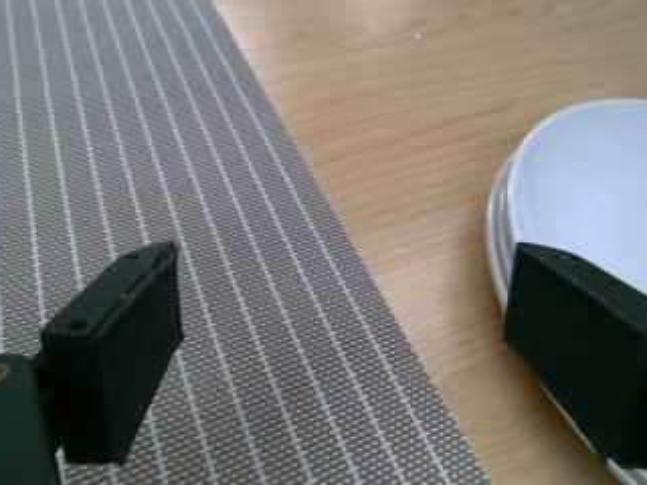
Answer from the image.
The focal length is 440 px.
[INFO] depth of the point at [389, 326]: 16cm
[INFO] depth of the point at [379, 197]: 20cm
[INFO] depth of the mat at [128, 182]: 18cm
